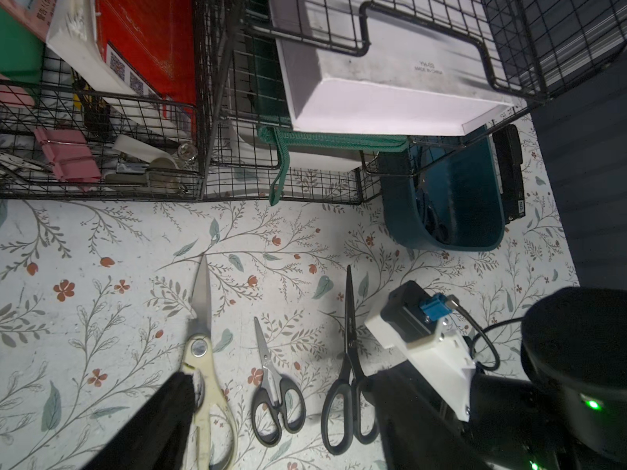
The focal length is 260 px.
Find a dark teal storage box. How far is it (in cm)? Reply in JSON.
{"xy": [460, 185], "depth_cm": 42.2}
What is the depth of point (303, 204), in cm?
34.0
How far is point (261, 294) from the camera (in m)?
0.30
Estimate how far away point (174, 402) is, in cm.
8.0
